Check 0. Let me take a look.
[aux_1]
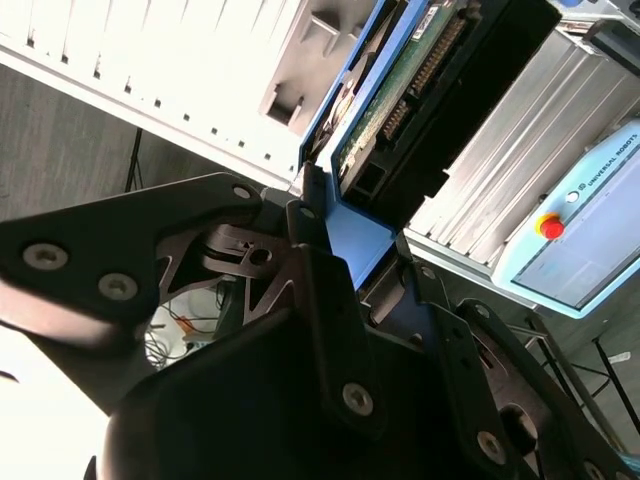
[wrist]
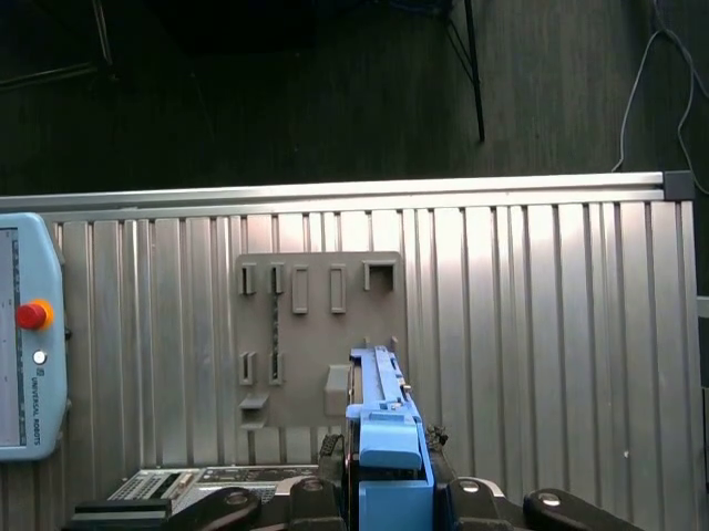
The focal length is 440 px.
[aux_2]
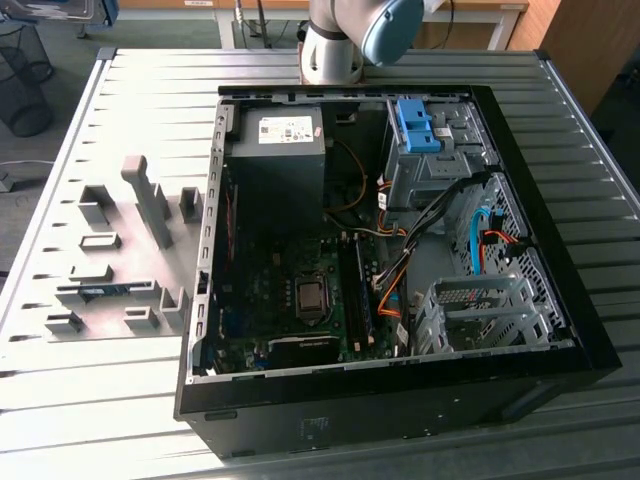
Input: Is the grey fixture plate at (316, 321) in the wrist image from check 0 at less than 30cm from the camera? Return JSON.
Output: {"answer": false}
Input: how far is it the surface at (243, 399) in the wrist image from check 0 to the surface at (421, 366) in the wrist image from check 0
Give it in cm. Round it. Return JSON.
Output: {"answer_cm": 23}
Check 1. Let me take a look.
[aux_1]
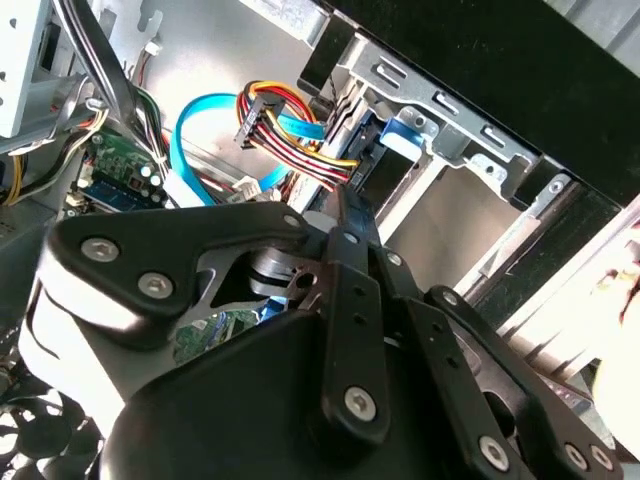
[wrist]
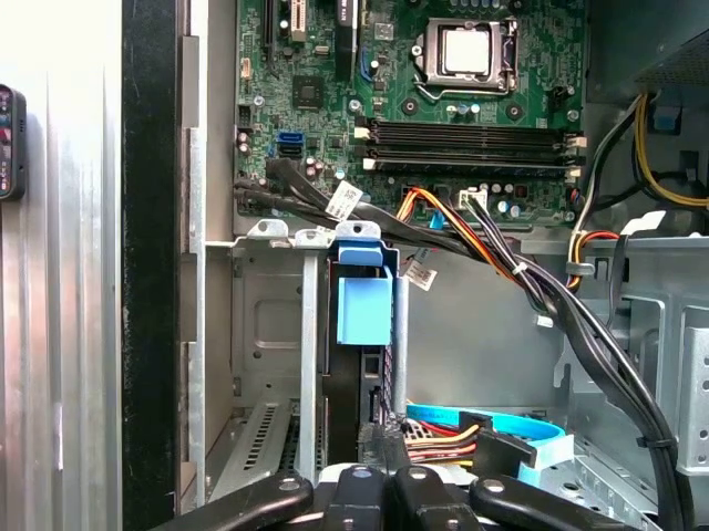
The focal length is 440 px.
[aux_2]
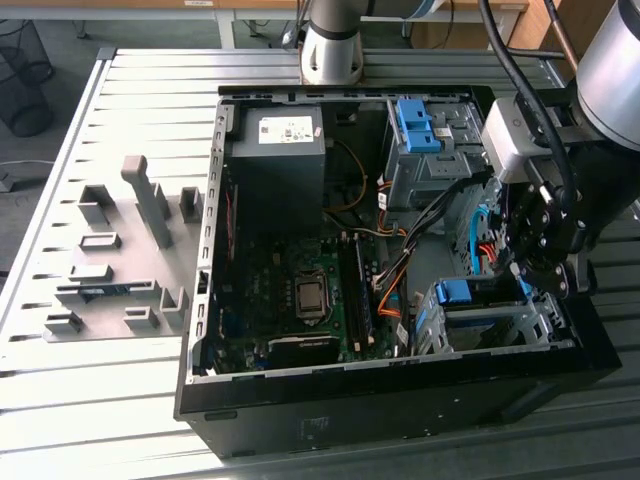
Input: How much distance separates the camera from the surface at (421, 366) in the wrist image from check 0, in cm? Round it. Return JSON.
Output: {"answer_cm": 55}
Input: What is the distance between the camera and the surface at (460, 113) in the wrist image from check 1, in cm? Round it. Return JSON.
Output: {"answer_cm": 30}
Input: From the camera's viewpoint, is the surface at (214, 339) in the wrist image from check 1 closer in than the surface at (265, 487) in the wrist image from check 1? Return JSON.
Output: {"answer": false}
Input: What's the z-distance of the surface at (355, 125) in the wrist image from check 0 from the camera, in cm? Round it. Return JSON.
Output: {"answer_cm": 138}
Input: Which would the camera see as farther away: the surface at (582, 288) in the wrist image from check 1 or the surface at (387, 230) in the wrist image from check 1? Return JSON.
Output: {"answer": "surface at (582, 288) in the wrist image from check 1"}
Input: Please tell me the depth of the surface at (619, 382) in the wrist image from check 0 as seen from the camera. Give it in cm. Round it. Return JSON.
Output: {"answer_cm": 55}
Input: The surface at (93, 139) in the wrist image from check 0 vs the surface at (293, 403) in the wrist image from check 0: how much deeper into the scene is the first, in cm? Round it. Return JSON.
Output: {"answer_cm": 84}
